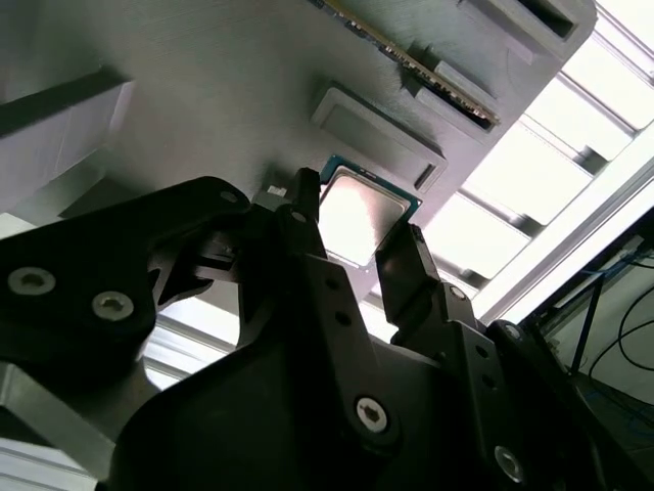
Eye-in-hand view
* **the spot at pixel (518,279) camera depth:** 22 cm
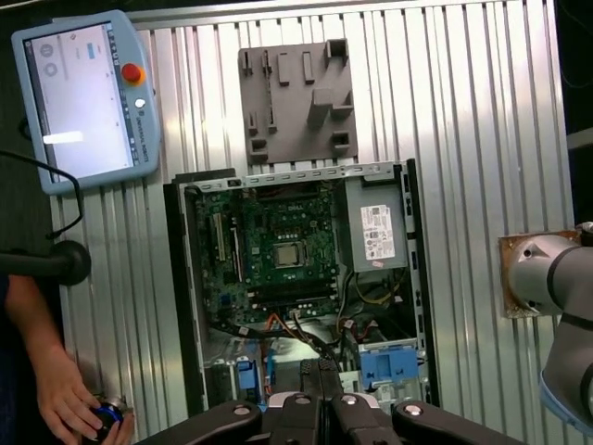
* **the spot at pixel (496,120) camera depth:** 70 cm
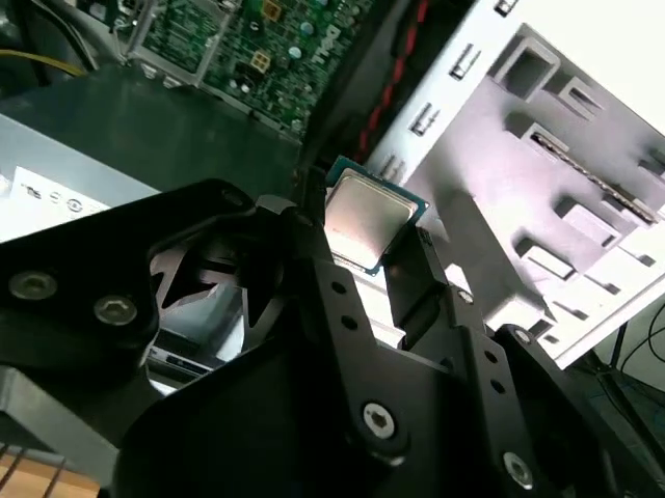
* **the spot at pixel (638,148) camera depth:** 32 cm
